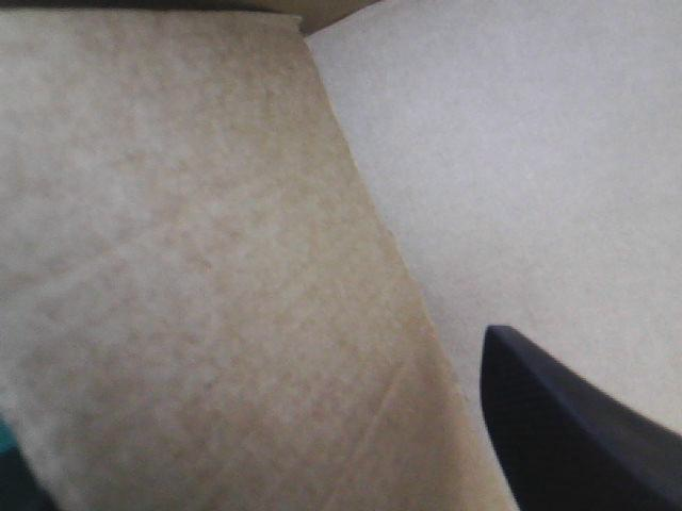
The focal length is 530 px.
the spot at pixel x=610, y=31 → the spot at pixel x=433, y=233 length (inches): 2.9
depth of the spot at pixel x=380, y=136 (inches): 6.1
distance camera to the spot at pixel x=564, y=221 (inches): 6.2
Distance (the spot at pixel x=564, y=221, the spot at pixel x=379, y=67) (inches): 2.8
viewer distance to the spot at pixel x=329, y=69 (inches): 6.0
